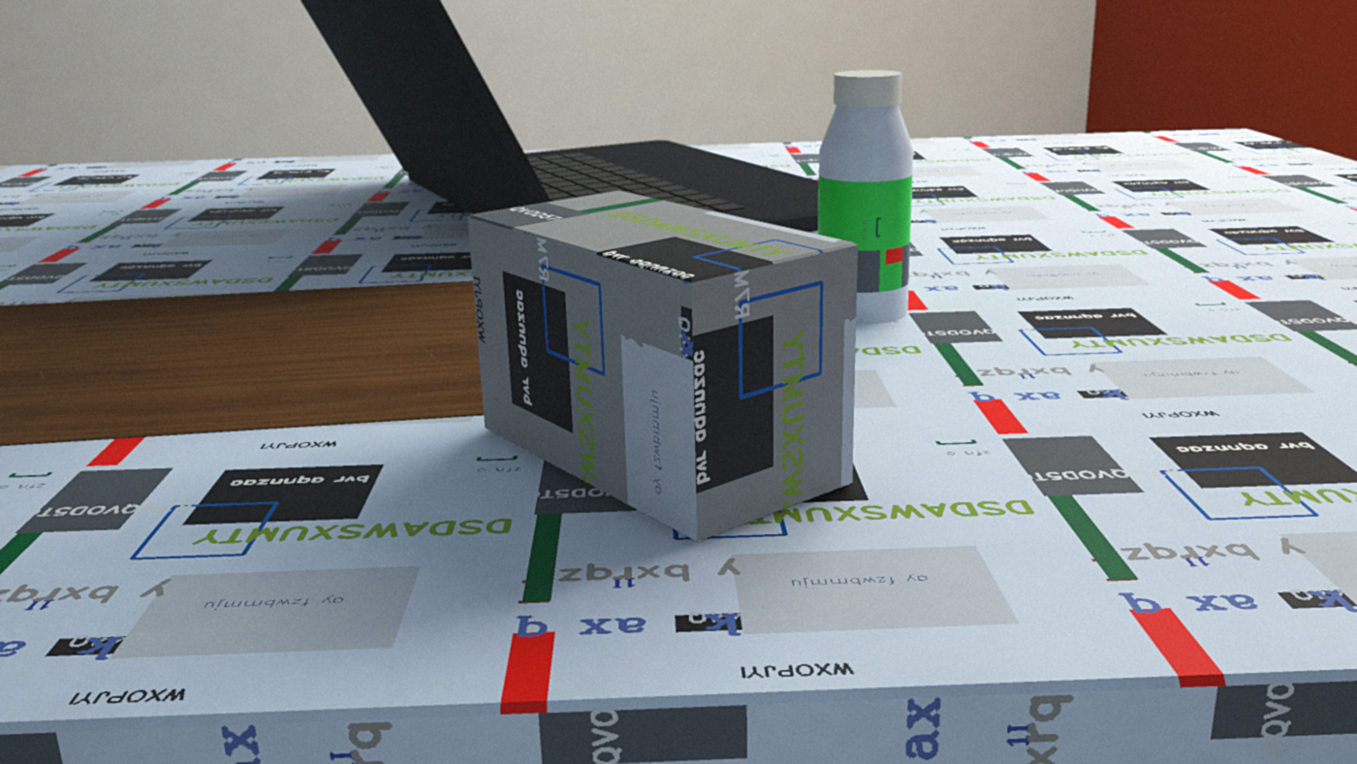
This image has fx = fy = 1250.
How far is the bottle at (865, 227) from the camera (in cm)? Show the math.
Real span ≈ 11.2 cm
Edge pixels: (865, 71), (865, 323)
Apparent span = 323 − 71 = 252 px
Depth = focal length × real span / apparent span = 1250 × 11.2 / 252 = 55.6 cm
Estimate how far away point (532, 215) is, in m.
0.428
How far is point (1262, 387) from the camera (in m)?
0.483
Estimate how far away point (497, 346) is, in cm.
43.7
